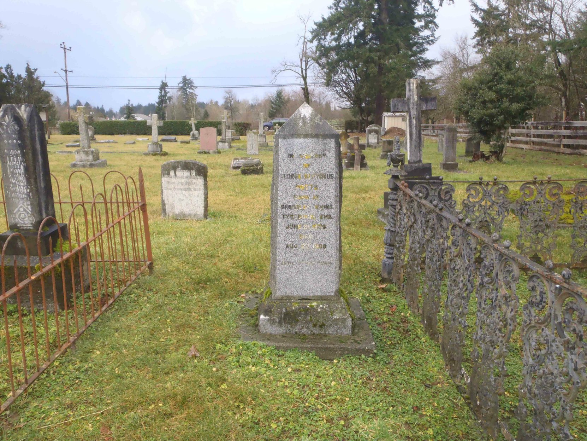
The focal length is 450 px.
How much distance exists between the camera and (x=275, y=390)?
322 centimetres

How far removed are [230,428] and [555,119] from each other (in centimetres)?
3247

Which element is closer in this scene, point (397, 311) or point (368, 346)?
point (368, 346)

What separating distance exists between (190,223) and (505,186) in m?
5.23

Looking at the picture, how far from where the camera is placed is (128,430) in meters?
2.80

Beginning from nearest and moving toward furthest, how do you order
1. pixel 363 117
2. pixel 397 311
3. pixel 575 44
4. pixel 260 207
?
pixel 397 311, pixel 260 207, pixel 575 44, pixel 363 117

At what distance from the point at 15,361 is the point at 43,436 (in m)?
1.16

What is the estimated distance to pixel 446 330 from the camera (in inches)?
138

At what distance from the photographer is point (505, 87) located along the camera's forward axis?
1622 centimetres

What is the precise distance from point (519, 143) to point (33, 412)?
25.5m

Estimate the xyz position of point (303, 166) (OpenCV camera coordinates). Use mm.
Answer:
(89, -456, 3799)

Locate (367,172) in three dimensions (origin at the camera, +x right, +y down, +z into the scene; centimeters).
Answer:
(254, -165, 1536)

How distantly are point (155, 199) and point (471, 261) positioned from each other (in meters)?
8.75

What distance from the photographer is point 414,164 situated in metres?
9.02

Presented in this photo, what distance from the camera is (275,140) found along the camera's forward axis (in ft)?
12.3

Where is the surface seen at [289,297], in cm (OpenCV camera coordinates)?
(-4, 69, 401)

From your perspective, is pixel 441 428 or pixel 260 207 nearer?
pixel 441 428

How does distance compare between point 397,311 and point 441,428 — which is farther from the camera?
point 397,311

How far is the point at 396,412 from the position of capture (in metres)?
3.01

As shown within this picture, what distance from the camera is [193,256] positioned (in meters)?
6.09

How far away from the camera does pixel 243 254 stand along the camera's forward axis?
20.3ft

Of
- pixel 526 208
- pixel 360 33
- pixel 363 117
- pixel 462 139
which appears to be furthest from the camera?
pixel 363 117

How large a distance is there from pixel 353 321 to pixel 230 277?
1.93m
